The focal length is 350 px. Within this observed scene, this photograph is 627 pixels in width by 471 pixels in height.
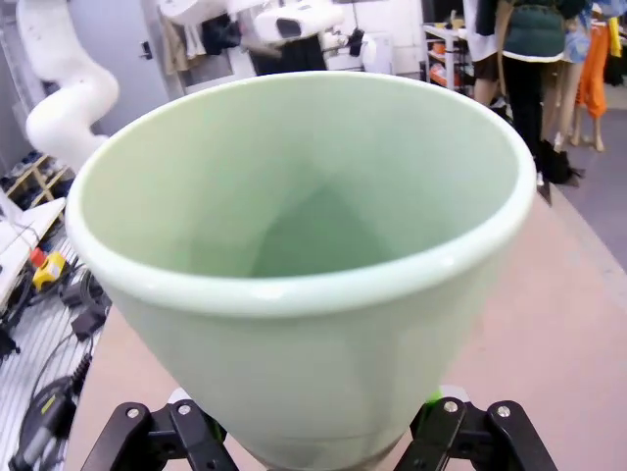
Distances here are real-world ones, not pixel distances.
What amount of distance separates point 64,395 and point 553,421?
2.059ft

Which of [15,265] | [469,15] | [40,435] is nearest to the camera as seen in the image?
[40,435]

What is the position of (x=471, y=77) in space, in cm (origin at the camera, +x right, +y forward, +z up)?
(121.6, 235.6, 132.8)

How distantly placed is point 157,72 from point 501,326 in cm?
389.1

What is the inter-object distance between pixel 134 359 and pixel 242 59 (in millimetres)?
3888

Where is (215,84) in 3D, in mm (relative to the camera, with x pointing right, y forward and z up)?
(-1132, 3651, 1857)

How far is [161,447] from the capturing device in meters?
0.10

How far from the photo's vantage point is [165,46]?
3.08 m

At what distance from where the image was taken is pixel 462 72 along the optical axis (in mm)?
2407

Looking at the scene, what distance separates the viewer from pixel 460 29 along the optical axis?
2199 millimetres

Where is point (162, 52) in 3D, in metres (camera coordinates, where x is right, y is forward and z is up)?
(-1.607, 3.118, 2.063)

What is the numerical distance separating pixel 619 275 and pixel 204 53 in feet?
12.71

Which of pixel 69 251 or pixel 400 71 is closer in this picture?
pixel 69 251

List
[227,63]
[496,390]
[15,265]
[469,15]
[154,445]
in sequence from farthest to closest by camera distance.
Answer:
[227,63] → [469,15] → [15,265] → [496,390] → [154,445]

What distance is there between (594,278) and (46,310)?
39.13 inches

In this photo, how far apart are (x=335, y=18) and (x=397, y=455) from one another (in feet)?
1.36

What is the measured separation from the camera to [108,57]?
2971 millimetres

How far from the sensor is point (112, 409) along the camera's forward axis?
0.979ft

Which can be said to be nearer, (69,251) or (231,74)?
(69,251)

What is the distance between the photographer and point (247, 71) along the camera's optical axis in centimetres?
358.0

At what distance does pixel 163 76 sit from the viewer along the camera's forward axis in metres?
3.23

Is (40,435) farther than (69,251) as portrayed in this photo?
No

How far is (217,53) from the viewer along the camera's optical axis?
329.6 cm
